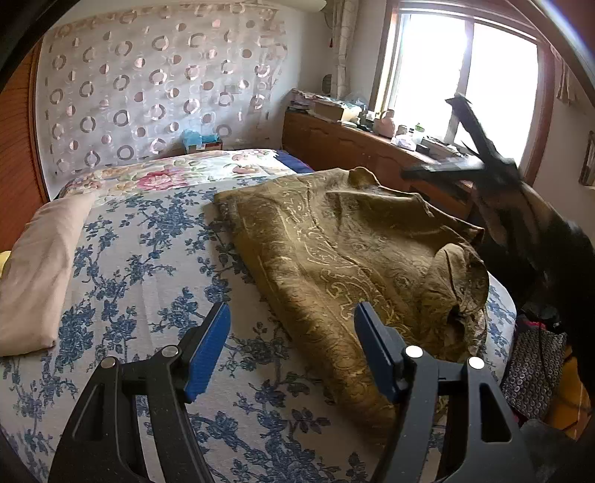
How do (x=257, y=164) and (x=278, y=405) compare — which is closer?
(x=278, y=405)

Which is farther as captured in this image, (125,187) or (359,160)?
(359,160)

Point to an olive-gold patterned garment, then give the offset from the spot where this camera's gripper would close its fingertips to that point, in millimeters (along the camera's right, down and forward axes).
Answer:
[353, 253], offset (68, -32, 114)

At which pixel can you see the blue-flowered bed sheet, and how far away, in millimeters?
(149,268), 197 millimeters

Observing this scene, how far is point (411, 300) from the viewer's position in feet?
0.640

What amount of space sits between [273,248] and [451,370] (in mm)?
176

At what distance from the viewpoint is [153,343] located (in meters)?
0.140

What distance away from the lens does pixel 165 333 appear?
5.88 inches

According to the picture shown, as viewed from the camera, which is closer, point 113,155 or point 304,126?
point 113,155

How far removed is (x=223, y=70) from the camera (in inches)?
56.35

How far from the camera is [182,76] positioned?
1.295m

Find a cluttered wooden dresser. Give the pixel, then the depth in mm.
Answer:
(353, 141), 1515 mm

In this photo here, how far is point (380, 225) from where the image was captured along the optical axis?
29.9 centimetres

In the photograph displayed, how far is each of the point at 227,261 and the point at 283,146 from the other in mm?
2255

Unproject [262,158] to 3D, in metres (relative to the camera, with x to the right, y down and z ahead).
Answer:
(-0.176, -0.561, 1.319)

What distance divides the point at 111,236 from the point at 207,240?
0.431ft

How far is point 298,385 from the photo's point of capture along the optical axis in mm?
139

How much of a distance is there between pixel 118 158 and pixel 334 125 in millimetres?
1788

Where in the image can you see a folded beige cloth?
(41, 268)

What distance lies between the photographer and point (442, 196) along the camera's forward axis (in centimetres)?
111.0

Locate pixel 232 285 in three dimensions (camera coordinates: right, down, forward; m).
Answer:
(-0.053, 0.031, 0.201)

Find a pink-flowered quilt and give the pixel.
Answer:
(167, 175)
